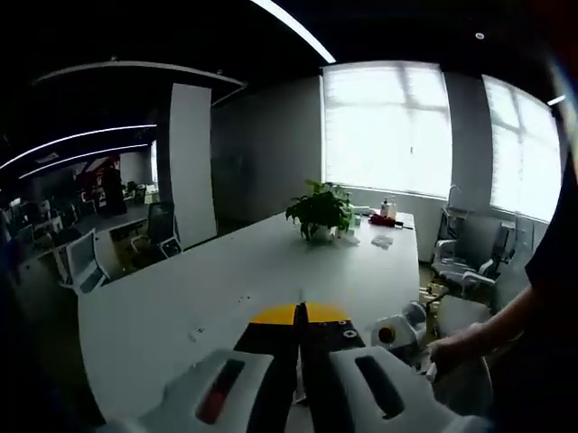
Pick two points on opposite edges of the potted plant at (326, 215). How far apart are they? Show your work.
Actual span ~ 33.8 cm
Endpoints: (301, 197), (346, 230)
Apparent span = sqrt((346 - 301)**2 + (230 - 197)**2) = 56 px
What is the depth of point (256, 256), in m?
0.964
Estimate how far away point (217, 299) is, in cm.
62.7
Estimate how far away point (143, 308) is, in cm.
49.5
